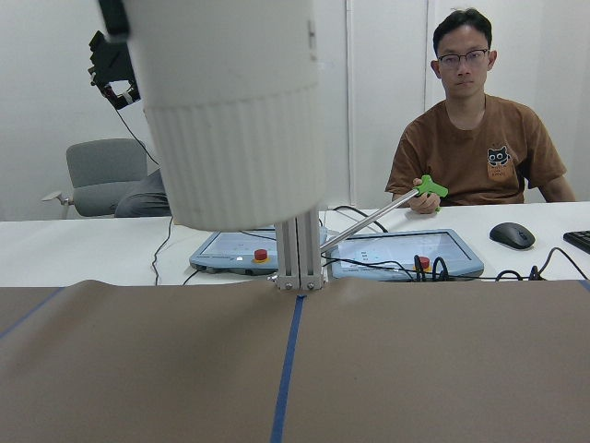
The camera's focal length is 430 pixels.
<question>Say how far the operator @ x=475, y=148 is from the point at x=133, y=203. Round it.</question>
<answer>1.2 meters</answer>
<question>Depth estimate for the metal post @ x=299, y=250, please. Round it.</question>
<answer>0.6 meters</answer>
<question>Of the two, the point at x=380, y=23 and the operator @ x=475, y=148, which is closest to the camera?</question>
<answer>The operator @ x=475, y=148</answer>
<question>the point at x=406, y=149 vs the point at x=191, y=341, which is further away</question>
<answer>The point at x=406, y=149</answer>
